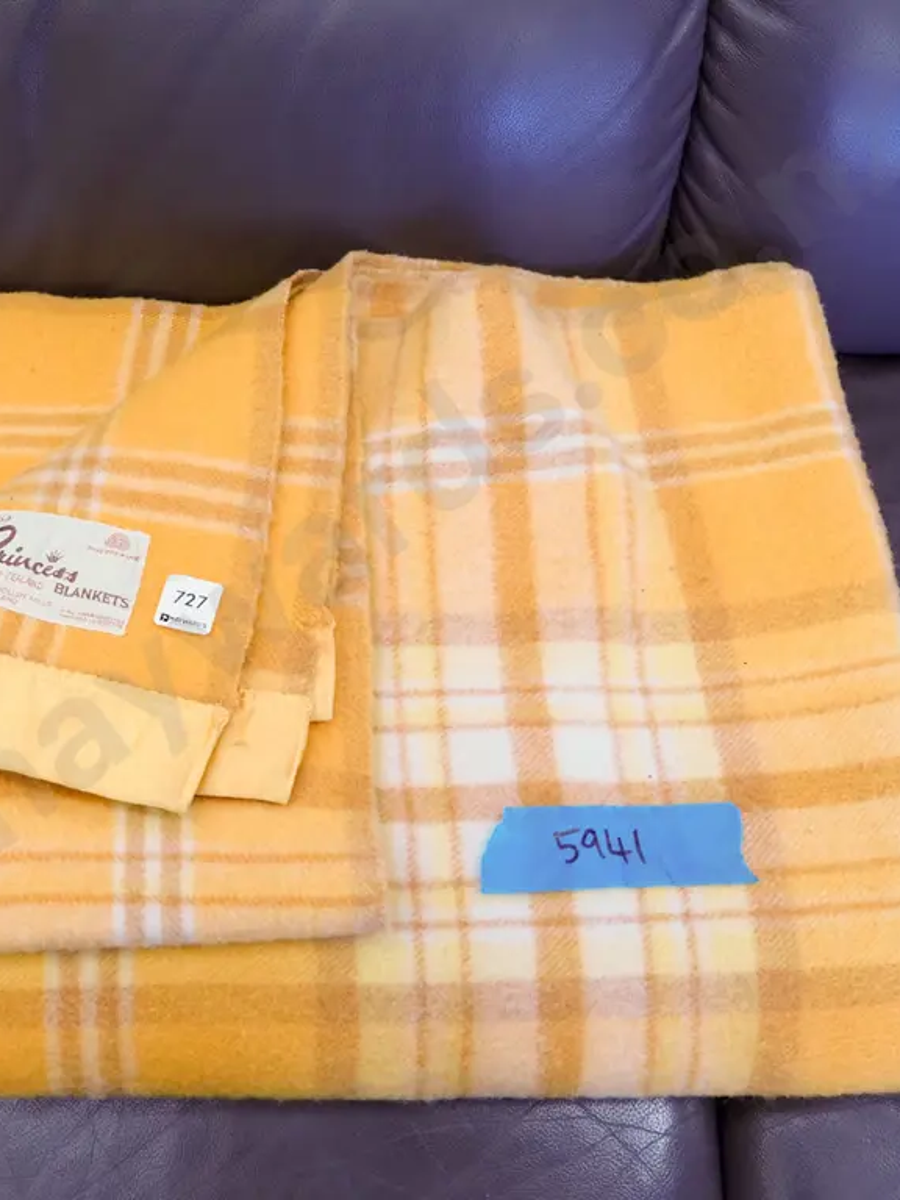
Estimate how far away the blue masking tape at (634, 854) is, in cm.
70.4
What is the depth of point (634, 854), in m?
0.703
